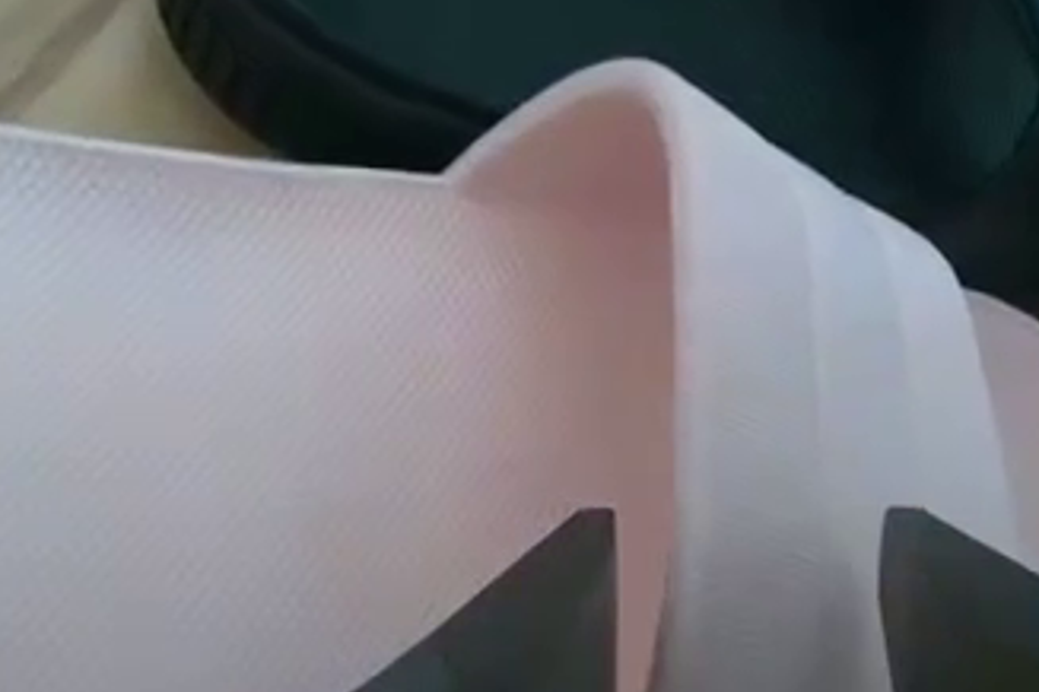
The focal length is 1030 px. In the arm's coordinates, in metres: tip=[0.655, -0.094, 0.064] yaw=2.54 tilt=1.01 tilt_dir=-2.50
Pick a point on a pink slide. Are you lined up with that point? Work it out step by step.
Pink slide: at (135, 417)
Where the gripper would land if lowered straight down: (752, 550)
Offset right in the picture ≈ -0.066 m
Offset up in the picture ≈ 0.029 m
Picture right, in the arm's axes = (cos(yaw), sin(yaw)) = (cos(2.54), sin(2.54)) = (-0.824, 0.566)
Picture up, in the arm's axes = (-sin(yaw), cos(yaw)) = (-0.566, -0.824)
Move = offset right × picture right + offset up × picture up = -0.066 × (-0.824, 0.566) + 0.029 × (-0.566, -0.824) = (0.038, -0.061) m
Target = tip + move = (0.655, -0.094) + (0.038, -0.061) = (0.693, -0.155) m
Distance to move = √(0.038² + (-0.061)²) = 0.072 m
Lined up (within 0.02 m)? 0.072 ≥ 0.02, so no
